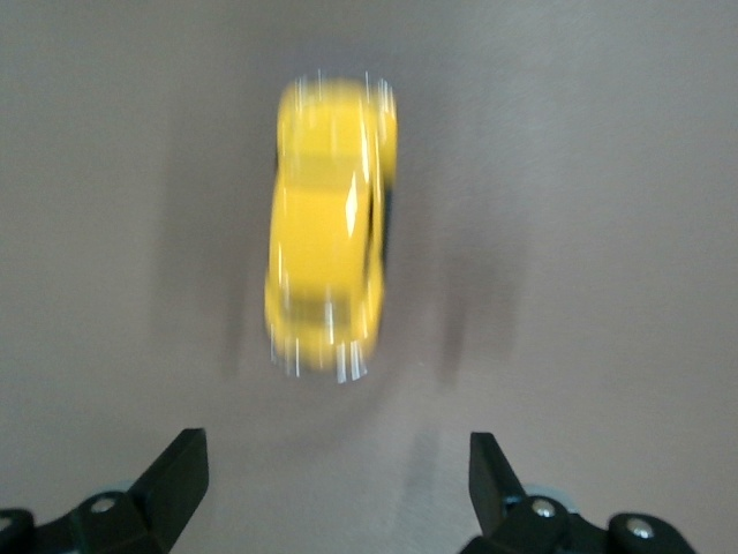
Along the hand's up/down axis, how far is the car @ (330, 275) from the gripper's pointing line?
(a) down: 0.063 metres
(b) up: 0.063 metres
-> (b) up: 0.063 metres
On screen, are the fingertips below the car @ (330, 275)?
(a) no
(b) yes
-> (b) yes
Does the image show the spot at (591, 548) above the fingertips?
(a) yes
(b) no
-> (b) no
